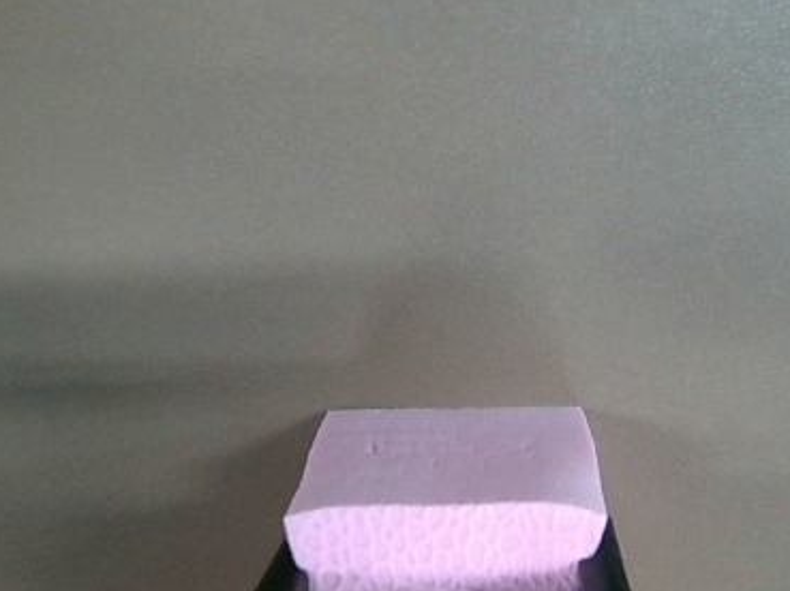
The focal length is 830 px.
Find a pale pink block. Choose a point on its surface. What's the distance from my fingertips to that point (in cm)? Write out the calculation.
Where the fingertips would meet: at (451, 557), depth: about 16.4 cm
Pale pink block: at (442, 525), depth: about 13.2 cm
Forward = object depth - fingertip depth = 13.2 - 16.4 = -3.2 cm
Right of the fingertips: about 0.1 cm
Down from the fingertips: about -1.7 cm
Distance = sqrt(forward^2 + right^2 + down^2) = sqrt((-3.2)^2 + 0.1^2 + (-1.7)^2) = 3.6 cm
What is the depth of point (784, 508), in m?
0.20
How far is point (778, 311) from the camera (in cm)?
19.4
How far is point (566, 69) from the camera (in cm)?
18.7
